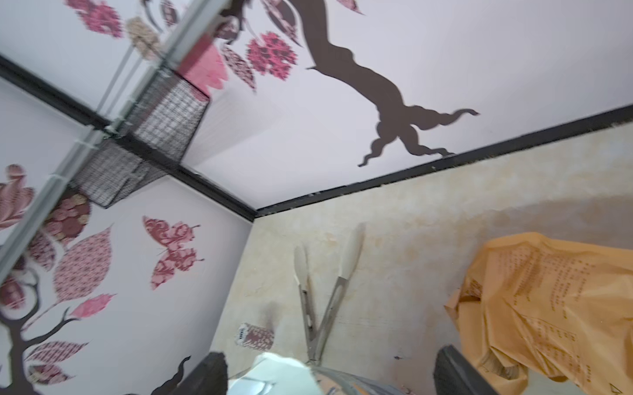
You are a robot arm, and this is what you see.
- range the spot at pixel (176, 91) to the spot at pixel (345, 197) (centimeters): 38.9
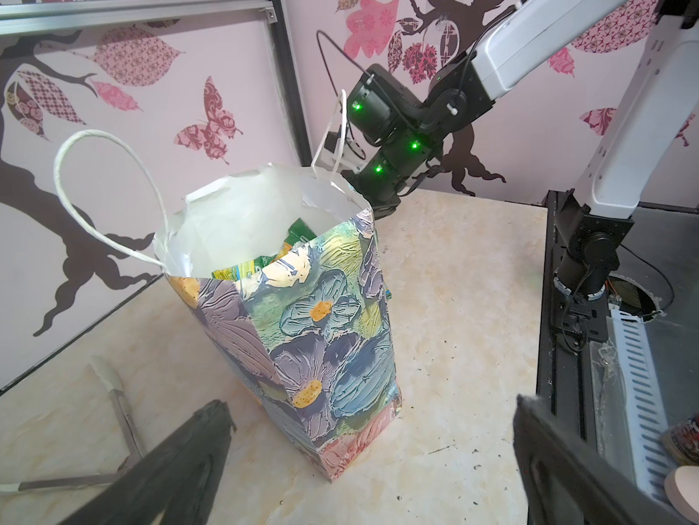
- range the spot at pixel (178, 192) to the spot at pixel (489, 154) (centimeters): 75.4
